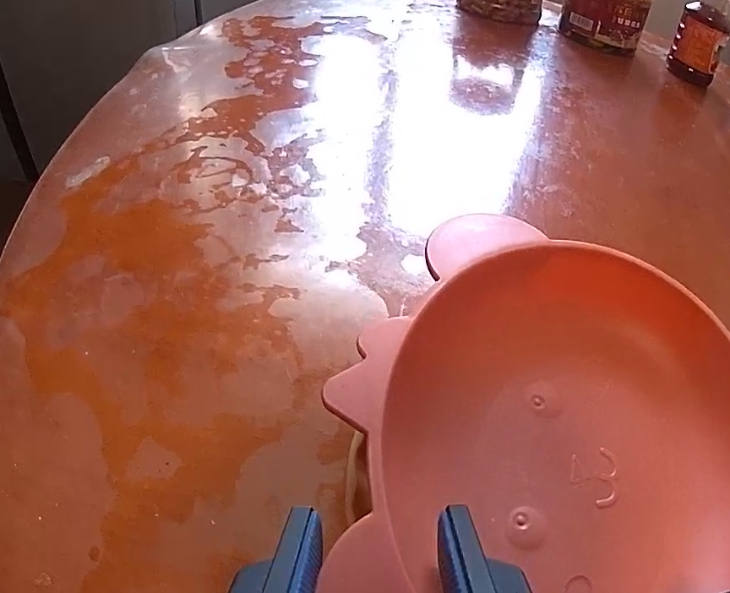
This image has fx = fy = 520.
What distance separates the spot at pixel (167, 523) from the spot at pixel (102, 319)? Answer in cm. approximately 9.7 cm
Relative to the camera, is the spot at pixel (459, 320) nearer than the spot at pixel (232, 370)? yep
need distance the spot at pixel (232, 370) to the spot at pixel (459, 320)
Answer in cm. approximately 8.5 cm
